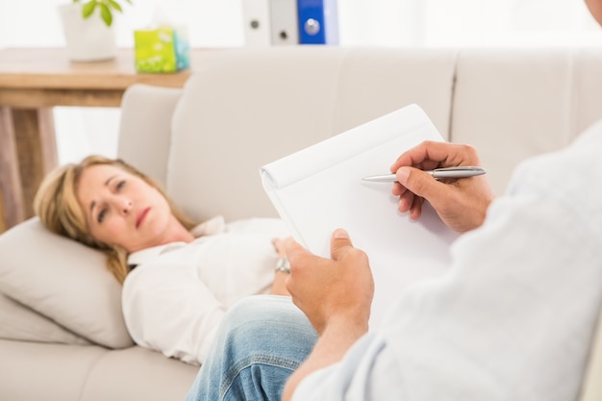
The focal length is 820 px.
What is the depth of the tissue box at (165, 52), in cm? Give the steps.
Edge pixels: (134, 49), (189, 49)
Actual span: about 16.2 cm
Span in pixels = 189 - 134 = 55 px
Depth = focal length * actual span / span in pixels = 820 * 16.2 / 55 = 241.5 cm
